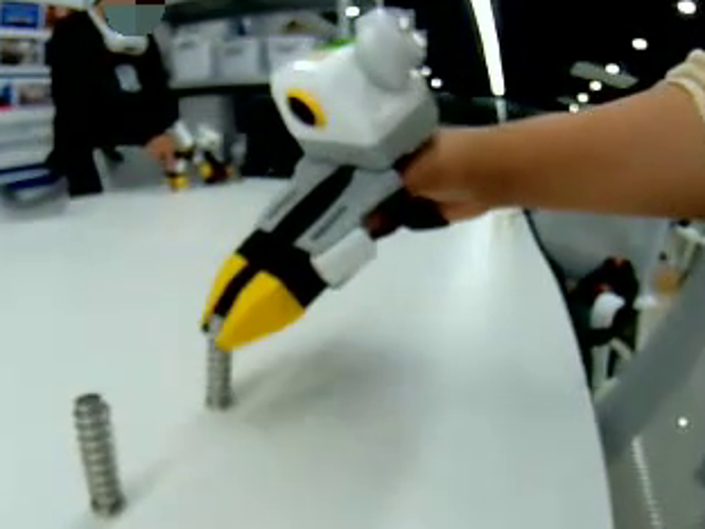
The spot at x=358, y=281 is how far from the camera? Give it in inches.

21.7 in

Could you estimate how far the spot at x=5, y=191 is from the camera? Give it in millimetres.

821 mm

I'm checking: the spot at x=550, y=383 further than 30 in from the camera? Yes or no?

No

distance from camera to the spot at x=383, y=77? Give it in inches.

9.3 in

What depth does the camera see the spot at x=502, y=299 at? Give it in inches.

21.9 in

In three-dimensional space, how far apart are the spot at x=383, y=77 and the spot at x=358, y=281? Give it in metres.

0.337 m

